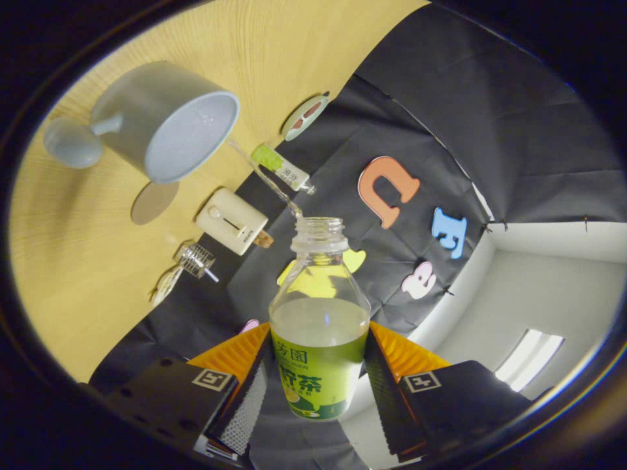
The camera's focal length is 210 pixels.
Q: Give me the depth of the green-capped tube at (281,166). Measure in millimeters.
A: 524 mm.
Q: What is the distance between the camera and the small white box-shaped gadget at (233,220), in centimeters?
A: 49.9 cm.
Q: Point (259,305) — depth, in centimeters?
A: 87.2 cm.
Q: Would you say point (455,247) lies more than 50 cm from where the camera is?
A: Yes.
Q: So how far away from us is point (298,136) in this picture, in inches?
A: 28.8 in.
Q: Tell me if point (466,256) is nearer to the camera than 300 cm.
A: Yes.
